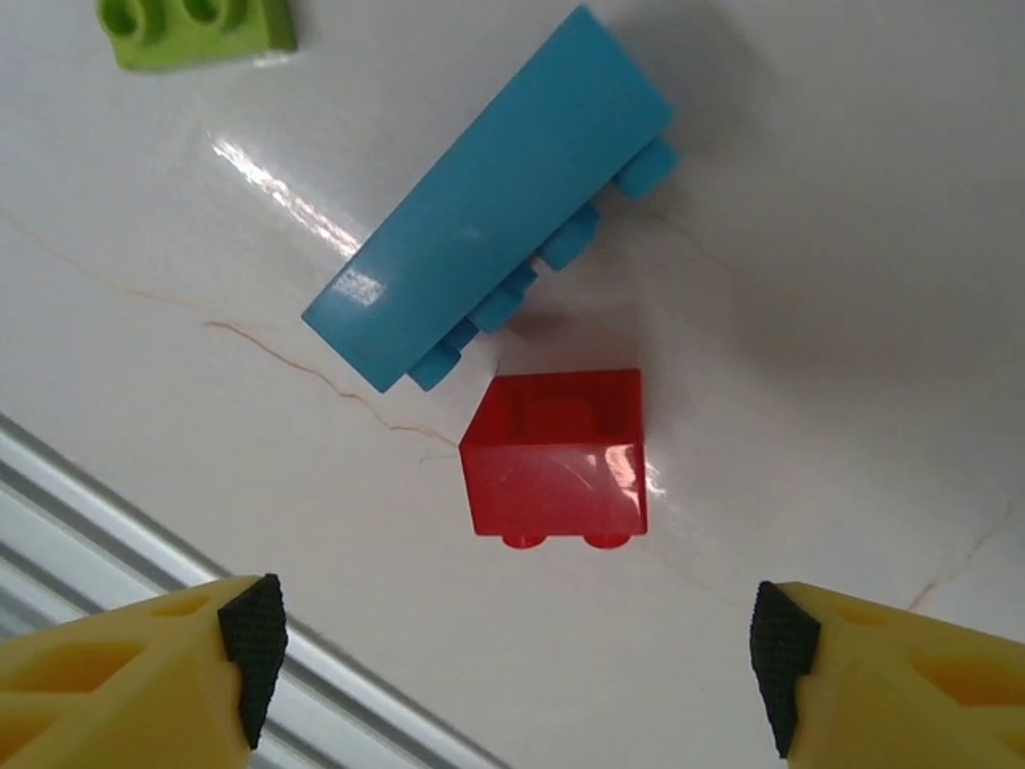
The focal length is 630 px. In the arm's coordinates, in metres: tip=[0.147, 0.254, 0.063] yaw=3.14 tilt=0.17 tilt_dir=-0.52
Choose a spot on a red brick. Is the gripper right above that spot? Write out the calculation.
Red brick: at (553, 457)
Going straight down, the gripper lands at: (535, 529)
Error right in the image ≈ 0.003 m
Error up in the image ≈ 0.015 m
Image right, in the arm's axes = (cos(yaw), sin(yaw)) = (cos(3.14), sin(3.14)) = (-1.000, 0.002)
Image up, in the arm's axes = (-sin(yaw), cos(yaw)) = (-0.002, -1.000)
Move = error right × image right + error up × image up = 0.003 × (-1.000, 0.002) + 0.015 × (-0.002, -1.000) = (-0.003, -0.015) m
New position = tip + move = (0.147, 0.254) + (-0.003, -0.015) = (0.144, 0.239) m
Distance to move = √((-0.003)² + (-0.015)²) = 0.015 m
Lined up (within 0.02 m)? 0.015 < 0.02, so yes
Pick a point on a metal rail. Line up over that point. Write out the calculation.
Metal rail: at (96, 513)
Going straight down, the gripper lands at: (535, 529)
Error right in the image ≈ -0.128 m
Error up in the image ≈ -0.032 m, ignoring height (the point only appears above the landing spot because of the viewpoint)
Image right, in the arm's axes = (cos(yaw), sin(yaw)) = (cos(3.14), sin(3.14)) = (-1.000, 0.002)
Image up, in the arm's axes = (-sin(yaw), cos(yaw)) = (-0.002, -1.000)
Move = error right × image right + error up × image up = -0.128 × (-1.000, 0.002) + (-0.032) × (-0.002, -1.000) = (0.128, 0.032) m
New position = tip + move = (0.147, 0.254) + (0.128, 0.032) = (0.275, 0.286) m
Distance to move = √(0.128² + 0.032²) = 0.132 m
Lined up before moving (within 0.02 m)? 0.132 ≥ 0.02, so no
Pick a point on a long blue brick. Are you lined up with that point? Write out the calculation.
Long blue brick: at (489, 225)
Going straight down, the gripper lands at: (535, 529)
Error right in the image ≈ -0.008 m
Error up in the image ≈ 0.054 m
Image right, in the arm's axes = (cos(yaw), sin(yaw)) = (cos(3.14), sin(3.14)) = (-1.000, 0.002)
Image up, in the arm's axes = (-sin(yaw), cos(yaw)) = (-0.002, -1.000)
Move = error right × image right + error up × image up = -0.008 × (-1.000, 0.002) + 0.054 × (-0.002, -1.000) = (0.008, -0.054) m
New position = tip + move = (0.147, 0.254) + (0.008, -0.054) = (0.155, 0.200) m
Distance to move = √(0.008² + (-0.054)²) = 0.055 m
Lined up (within 0.02 m)? 0.055 ≥ 0.02, so no
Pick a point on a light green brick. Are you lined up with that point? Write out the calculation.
Light green brick: at (200, 29)
Going straight down, the gripper lands at: (535, 529)
Error right in the image ≈ -0.061 m
Error up in the image ≈ 0.083 m
Image right, in the arm's axes = (cos(yaw), sin(yaw)) = (cos(3.14), sin(3.14)) = (-1.000, 0.002)
Image up, in the arm's axes = (-sin(yaw), cos(yaw)) = (-0.002, -1.000)
Move = error right × image right + error up × image up = -0.061 × (-1.000, 0.002) + 0.083 × (-0.002, -1.000) = (0.061, -0.083) m
New position = tip + move = (0.147, 0.254) + (0.061, -0.083) = (0.208, 0.171) m
Distance to move = √(0.061² + (-0.083)²) = 0.103 m
Lined up (within 0.02 m)? 0.103 ≥ 0.02, so no
